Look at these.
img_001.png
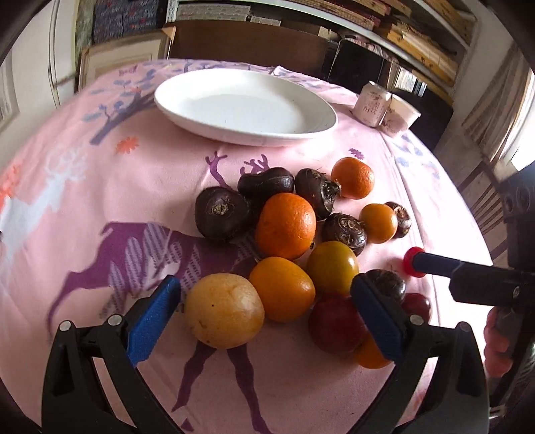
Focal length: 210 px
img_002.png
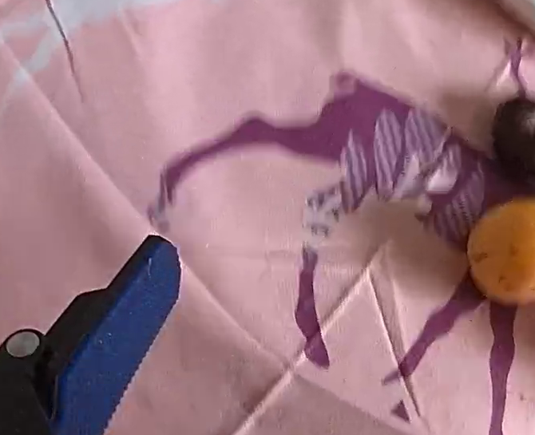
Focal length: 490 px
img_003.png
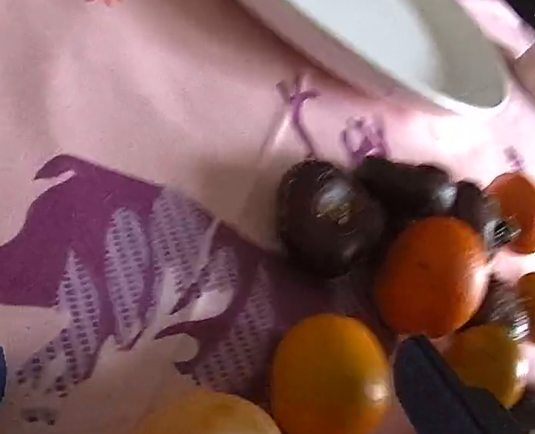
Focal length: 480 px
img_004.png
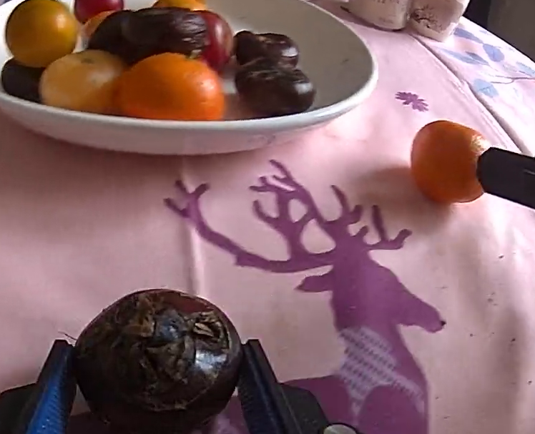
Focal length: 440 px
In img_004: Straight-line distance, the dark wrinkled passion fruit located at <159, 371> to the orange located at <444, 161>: 16.9 cm.
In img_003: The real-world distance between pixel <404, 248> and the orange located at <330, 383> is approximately 5.9 cm.
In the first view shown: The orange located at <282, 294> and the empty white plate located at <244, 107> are 27.5 cm apart.
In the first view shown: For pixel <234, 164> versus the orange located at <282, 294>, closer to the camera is the orange located at <282, 294>.
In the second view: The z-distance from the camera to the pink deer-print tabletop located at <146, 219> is 18.3 cm.
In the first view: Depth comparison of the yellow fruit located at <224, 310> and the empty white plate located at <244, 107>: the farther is the empty white plate.
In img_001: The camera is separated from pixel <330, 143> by 26.6 cm.
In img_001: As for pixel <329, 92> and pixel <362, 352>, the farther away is pixel <329, 92>.
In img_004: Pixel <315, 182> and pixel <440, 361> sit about 9.9 cm from each other.
